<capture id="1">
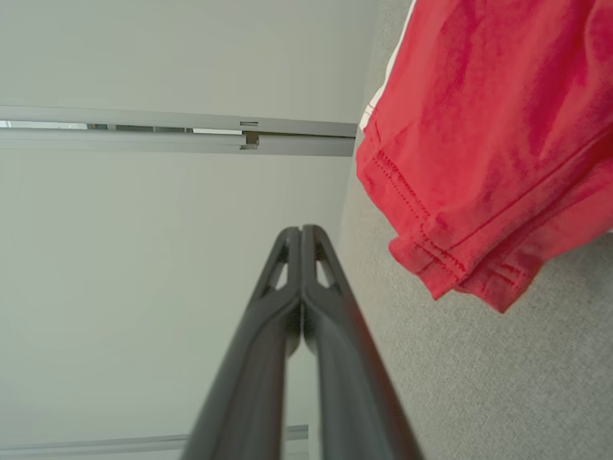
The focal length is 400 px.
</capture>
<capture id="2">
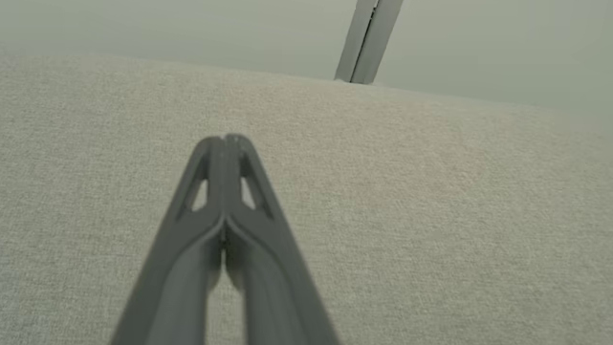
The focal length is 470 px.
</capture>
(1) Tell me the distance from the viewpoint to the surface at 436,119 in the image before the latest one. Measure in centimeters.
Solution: Approximately 15.5 centimetres.
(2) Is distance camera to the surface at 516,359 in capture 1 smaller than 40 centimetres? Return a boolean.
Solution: True
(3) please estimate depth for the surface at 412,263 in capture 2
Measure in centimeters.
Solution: Approximately 31.1 centimetres.
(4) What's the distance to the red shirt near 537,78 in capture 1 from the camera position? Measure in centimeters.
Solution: Approximately 11.7 centimetres.
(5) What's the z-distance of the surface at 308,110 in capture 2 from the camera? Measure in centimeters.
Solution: Approximately 44.2 centimetres.
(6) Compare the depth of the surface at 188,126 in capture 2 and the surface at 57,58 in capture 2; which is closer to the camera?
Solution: The surface at 188,126 in capture 2.
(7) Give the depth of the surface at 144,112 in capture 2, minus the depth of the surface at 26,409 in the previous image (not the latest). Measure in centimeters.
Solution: -77.4 centimetres.
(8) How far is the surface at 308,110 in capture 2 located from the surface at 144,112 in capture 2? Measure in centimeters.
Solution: Approximately 15.5 centimetres.
